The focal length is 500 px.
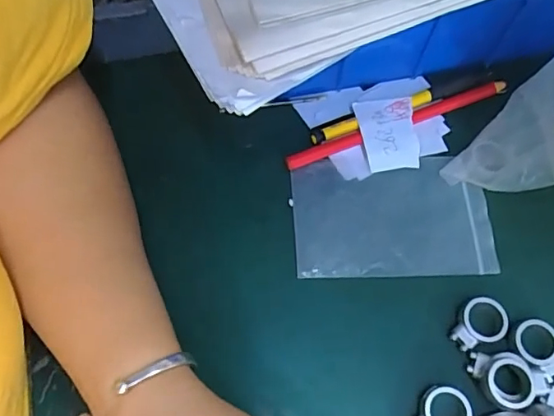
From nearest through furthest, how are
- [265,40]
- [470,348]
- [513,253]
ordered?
[265,40]
[470,348]
[513,253]

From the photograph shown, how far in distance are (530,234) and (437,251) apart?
60 mm

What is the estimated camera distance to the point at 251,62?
0.23 m

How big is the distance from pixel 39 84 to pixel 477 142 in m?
0.26

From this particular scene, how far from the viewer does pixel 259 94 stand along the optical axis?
231 mm

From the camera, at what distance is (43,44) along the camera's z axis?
222 mm

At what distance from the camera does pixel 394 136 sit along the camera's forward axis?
330 millimetres

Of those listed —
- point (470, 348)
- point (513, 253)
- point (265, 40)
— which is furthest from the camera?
point (513, 253)

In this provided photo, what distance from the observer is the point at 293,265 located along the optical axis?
300mm

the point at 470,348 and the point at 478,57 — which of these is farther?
the point at 478,57

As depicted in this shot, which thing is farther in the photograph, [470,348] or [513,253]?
[513,253]

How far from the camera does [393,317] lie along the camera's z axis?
0.29 m

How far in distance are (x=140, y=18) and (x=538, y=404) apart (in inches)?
12.53

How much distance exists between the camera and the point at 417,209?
322 mm

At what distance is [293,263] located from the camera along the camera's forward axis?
0.986ft

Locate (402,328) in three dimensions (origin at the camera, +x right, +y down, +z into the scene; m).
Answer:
(0.073, 0.070, 0.291)

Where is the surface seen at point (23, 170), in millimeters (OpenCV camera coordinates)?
(-124, -18, 245)

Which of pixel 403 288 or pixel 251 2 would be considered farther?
pixel 403 288

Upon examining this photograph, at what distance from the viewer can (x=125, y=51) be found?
1.147ft

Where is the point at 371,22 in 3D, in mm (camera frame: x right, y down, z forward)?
(44, -86, 232)

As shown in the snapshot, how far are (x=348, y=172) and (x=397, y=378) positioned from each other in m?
0.13

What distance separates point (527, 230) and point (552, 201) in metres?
0.02

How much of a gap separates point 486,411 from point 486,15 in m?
0.23
